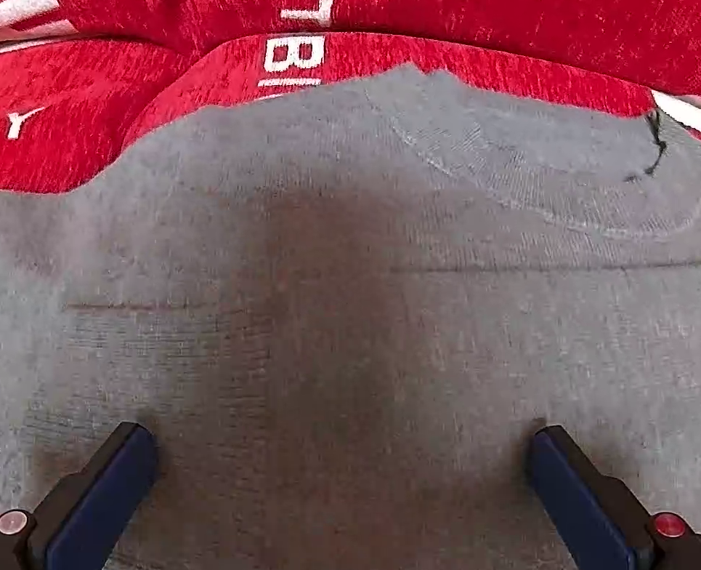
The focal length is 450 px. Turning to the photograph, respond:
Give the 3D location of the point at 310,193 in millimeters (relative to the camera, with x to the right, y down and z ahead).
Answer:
(-14, -32, 155)

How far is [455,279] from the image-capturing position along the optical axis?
0.14 meters

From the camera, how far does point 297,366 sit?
12.3 cm

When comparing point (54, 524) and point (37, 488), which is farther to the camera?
point (37, 488)

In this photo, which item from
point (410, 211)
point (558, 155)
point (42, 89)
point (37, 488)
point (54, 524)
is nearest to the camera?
point (54, 524)

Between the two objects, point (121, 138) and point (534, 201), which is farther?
point (121, 138)

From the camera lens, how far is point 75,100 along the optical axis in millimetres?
223

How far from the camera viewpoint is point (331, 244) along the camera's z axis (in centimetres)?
14.3

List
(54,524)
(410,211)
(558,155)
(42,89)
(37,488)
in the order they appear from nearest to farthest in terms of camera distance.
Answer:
(54,524), (37,488), (410,211), (558,155), (42,89)

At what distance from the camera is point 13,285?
0.14 meters

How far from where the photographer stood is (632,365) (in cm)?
12.3

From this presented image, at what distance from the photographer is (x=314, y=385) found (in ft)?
0.40

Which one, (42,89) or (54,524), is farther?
(42,89)

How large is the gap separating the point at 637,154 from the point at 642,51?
7.2 centimetres

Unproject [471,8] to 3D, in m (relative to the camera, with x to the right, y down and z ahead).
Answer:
(0.064, -0.144, 0.197)

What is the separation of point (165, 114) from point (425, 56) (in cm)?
14.3

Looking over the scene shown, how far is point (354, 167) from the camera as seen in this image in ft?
0.53

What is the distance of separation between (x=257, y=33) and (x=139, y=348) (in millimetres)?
213

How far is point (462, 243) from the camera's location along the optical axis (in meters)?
0.14

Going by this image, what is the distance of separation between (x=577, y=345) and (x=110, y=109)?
271 mm

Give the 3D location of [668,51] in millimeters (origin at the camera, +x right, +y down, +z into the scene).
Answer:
(180, -132, 180)

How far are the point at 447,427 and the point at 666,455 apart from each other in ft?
0.24

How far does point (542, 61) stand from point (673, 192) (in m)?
0.10
